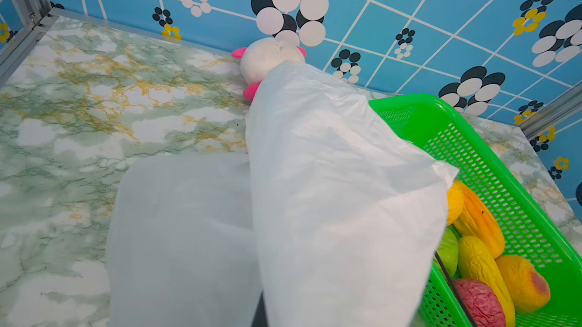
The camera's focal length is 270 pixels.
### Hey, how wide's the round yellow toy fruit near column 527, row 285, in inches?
Approx. 2.0 in

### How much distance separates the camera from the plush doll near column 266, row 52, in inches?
Approx. 18.7 in

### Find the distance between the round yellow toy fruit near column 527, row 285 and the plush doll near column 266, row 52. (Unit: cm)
Approx. 50.9 cm

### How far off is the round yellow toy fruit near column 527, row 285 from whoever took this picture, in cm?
Approx. 38.5 cm

